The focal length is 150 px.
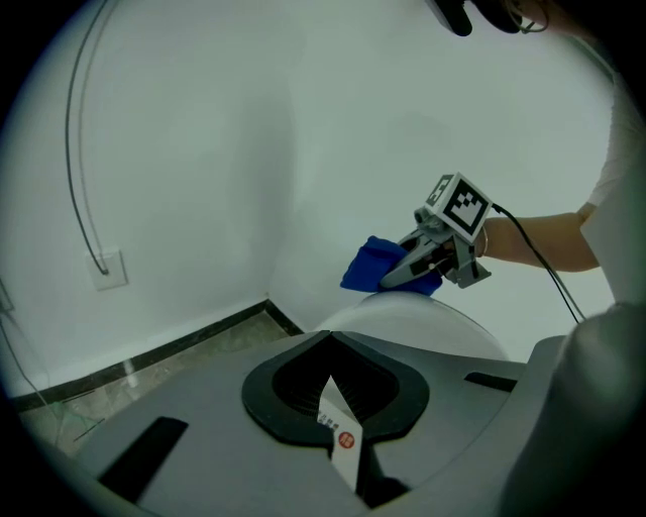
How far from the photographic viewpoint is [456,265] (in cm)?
17.7

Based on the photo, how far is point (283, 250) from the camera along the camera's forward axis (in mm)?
666

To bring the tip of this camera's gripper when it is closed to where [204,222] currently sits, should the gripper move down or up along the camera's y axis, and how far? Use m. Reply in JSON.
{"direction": "up", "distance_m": 0.145}

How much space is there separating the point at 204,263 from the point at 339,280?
17.92 inches

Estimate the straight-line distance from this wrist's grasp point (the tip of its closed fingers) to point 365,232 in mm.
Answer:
426

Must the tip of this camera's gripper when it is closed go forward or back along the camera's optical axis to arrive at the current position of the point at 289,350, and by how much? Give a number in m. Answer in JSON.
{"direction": "back", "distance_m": 0.033}

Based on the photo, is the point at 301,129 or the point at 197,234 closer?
the point at 197,234

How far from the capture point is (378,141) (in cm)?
42.6

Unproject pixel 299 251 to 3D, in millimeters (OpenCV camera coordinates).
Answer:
(-114, -24, 627)

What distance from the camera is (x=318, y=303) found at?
618mm

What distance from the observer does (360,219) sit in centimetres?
49.7

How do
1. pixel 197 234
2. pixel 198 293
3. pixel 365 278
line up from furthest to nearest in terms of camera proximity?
pixel 198 293 → pixel 197 234 → pixel 365 278

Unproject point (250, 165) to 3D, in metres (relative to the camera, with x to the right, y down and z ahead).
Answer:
(-0.208, -0.255, 0.356)

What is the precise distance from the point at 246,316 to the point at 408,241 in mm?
748

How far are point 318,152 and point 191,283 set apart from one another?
63.4cm

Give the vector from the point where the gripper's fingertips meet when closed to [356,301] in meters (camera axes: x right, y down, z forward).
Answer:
(0.102, 0.107, 0.429)

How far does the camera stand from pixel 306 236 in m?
0.602

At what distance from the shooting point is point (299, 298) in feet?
2.168

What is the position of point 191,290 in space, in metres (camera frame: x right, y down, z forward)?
(-0.422, 0.102, 0.378)

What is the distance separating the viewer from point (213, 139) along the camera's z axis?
0.241 metres

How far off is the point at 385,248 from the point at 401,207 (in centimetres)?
29.3

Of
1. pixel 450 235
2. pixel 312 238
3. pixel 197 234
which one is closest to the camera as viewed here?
pixel 450 235

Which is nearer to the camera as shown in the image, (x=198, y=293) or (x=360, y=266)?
(x=360, y=266)

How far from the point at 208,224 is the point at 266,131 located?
0.982 ft

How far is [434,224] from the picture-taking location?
183mm

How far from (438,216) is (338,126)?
0.552 meters

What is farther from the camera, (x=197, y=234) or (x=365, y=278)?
(x=197, y=234)
